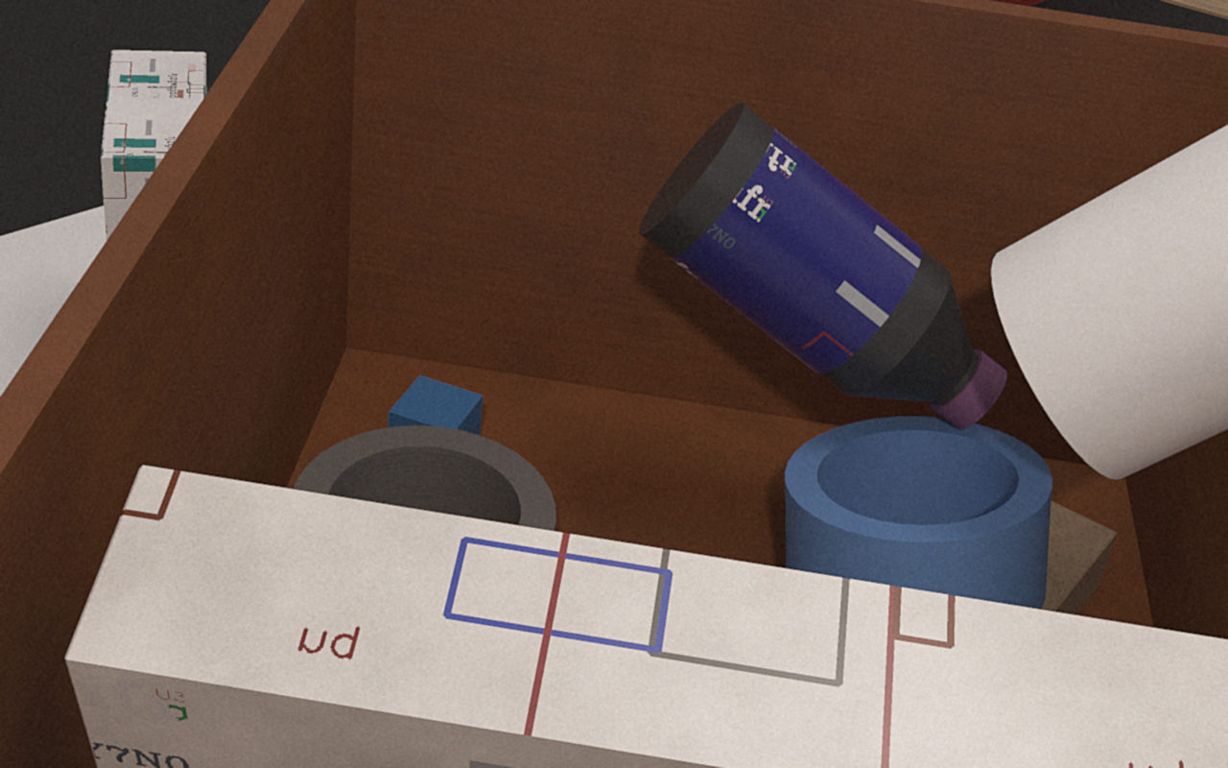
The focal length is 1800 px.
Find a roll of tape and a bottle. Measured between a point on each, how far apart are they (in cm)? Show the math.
Roll of tape: at (922, 492), depth ≈ 73.1 cm
Bottle: at (819, 270), depth ≈ 66.8 cm
Offset across the image ≈ 9.9 cm
Depth offset = 73.1 - 66.8 = 6.3 cm
Straight-line distance = √(offset across the image² + depth offset²) = √(9.9² + 6.3²) = 11.7 cm
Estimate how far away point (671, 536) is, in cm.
78.1
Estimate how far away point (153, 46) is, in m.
2.71
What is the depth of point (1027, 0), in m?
3.19
